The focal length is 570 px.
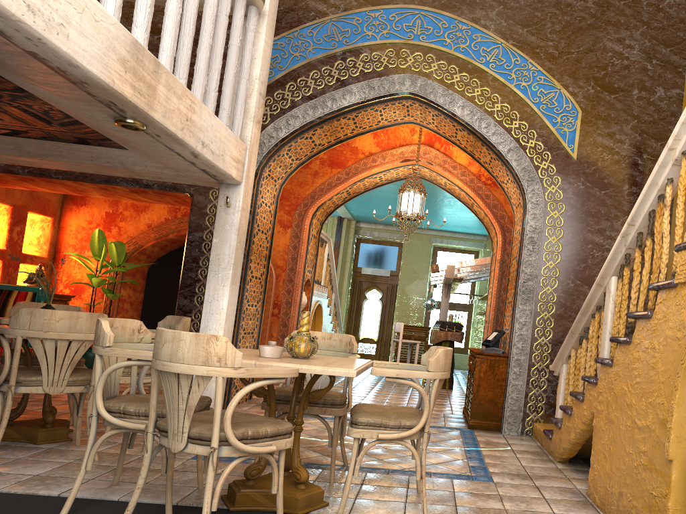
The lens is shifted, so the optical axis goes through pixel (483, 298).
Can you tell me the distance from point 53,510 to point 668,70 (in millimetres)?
8205

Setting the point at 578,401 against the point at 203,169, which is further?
the point at 578,401

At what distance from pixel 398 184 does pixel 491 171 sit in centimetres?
480

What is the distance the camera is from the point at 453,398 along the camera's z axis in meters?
10.8

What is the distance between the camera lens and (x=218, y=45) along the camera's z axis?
182 inches

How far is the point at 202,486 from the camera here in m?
4.07

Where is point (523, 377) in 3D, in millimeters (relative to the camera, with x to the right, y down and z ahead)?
(586, 1057, 7541)

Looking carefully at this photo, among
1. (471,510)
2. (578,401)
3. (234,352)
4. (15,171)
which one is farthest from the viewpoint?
(15,171)

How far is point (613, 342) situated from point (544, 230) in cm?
342

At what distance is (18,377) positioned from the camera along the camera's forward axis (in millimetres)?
4251

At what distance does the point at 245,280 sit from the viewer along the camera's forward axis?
24.7ft

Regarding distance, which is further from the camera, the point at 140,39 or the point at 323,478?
the point at 323,478

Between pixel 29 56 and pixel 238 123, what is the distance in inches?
93.1

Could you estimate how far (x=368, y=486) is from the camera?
4.56 meters

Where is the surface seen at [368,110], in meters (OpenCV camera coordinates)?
(-1.60, -2.59, 7.87)

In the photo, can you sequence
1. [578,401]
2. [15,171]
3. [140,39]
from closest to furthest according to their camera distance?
1. [140,39]
2. [578,401]
3. [15,171]

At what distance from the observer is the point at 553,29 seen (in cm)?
790

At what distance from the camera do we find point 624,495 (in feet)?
13.2

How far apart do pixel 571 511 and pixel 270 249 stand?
239 inches

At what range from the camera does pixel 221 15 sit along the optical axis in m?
4.62

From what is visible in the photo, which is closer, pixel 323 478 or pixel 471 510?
pixel 471 510

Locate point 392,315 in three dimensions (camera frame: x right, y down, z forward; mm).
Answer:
(-2837, 575, 18525)

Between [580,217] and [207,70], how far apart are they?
16.1 feet
